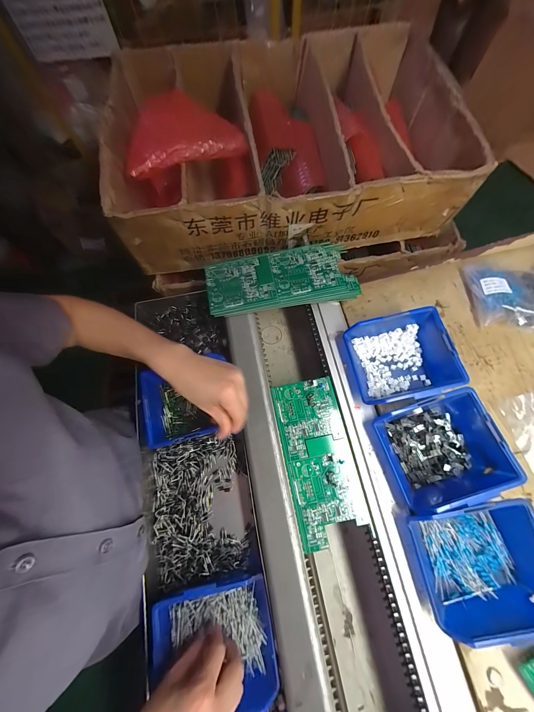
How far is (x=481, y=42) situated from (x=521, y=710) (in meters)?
2.019

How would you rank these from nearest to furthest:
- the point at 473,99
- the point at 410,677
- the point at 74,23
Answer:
1. the point at 410,677
2. the point at 74,23
3. the point at 473,99

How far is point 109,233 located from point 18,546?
1.394 m

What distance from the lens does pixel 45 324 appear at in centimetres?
29.5

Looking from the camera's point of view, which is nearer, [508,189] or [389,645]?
[389,645]

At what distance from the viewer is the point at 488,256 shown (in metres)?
0.449

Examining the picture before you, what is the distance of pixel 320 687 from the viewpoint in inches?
11.08

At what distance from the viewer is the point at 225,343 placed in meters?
0.431

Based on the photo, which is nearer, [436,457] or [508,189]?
[436,457]

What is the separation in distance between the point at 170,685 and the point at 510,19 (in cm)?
189.2

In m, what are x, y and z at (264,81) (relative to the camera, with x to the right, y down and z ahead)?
(-0.005, -0.561, 0.520)

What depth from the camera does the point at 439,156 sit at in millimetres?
515

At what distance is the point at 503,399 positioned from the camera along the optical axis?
0.370 meters

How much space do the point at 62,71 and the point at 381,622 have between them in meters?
1.927

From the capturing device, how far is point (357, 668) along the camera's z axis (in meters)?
0.370

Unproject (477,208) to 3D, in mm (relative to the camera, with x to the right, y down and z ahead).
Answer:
(1216, -857, 1479)

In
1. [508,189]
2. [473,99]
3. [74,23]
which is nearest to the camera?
[74,23]

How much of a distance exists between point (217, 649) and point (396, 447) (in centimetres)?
30.7

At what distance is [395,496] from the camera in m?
0.340

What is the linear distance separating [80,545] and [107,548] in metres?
0.023

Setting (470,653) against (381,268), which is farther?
(381,268)

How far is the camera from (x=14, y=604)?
17.2cm

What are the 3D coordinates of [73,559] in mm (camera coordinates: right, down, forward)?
(-148, 155, 198)
